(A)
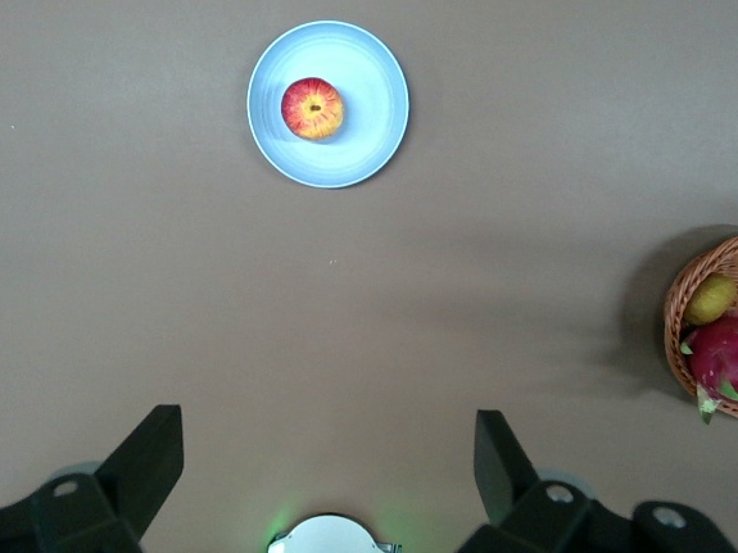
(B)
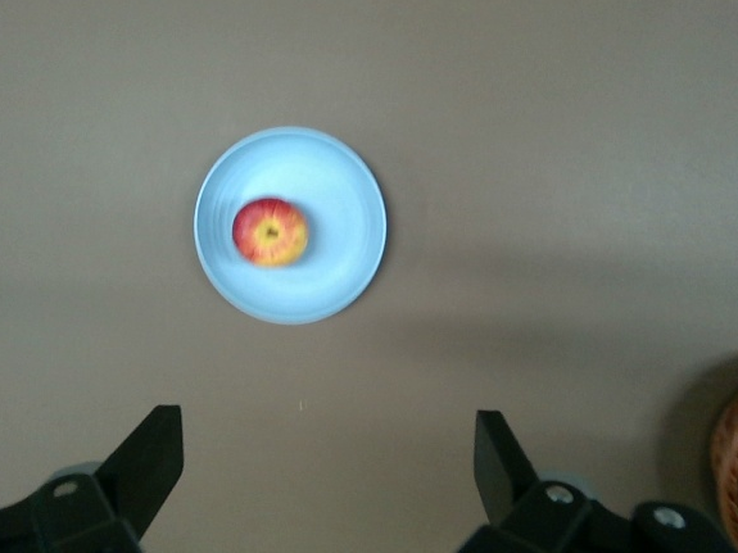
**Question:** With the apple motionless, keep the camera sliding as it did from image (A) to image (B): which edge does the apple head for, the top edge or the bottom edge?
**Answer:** the bottom edge

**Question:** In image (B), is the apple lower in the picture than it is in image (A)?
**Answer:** yes

